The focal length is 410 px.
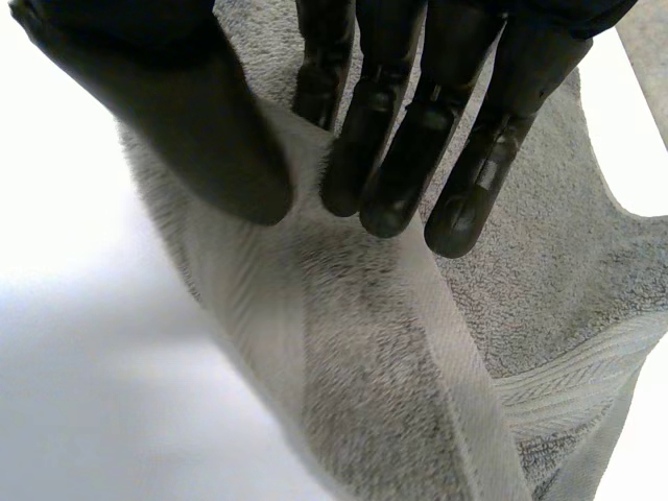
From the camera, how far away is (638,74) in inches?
24.41

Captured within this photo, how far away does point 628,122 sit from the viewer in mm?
526

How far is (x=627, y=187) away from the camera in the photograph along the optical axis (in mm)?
450

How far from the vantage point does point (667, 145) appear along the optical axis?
1.874 feet

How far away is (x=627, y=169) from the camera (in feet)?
1.53

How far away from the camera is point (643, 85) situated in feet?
2.00
